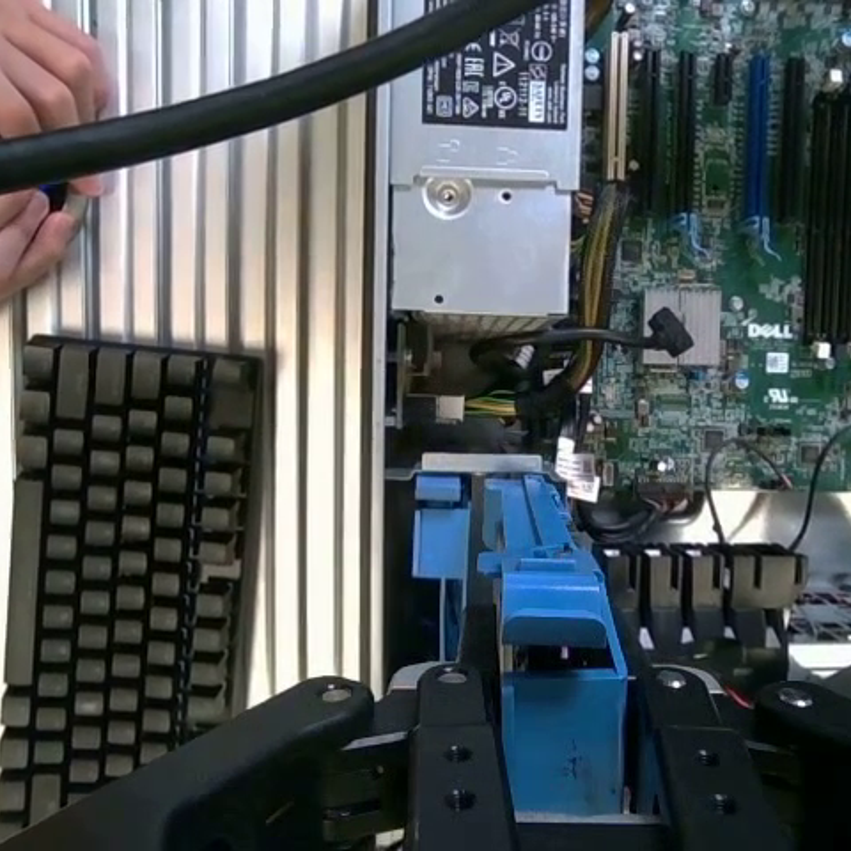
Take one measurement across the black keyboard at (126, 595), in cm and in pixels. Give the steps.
Real span ≈ 12.3 cm
Endpoints: (10, 589), (242, 602)
Span in the image = sqrt((242 - 10)^2 + (602 - 589)^2) = 232 px
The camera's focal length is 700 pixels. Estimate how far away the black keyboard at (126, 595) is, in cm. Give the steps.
Distance = focal length * real span / span in the image = 700 * 12.3 / 232 = 37.1 cm
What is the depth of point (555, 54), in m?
0.241
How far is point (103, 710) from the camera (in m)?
0.386
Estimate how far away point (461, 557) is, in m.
0.264
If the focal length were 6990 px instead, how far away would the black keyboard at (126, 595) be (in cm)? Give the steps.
Distance = focal length * real span / span in the image = 6990 * 12.3 / 232 = 370.6 cm
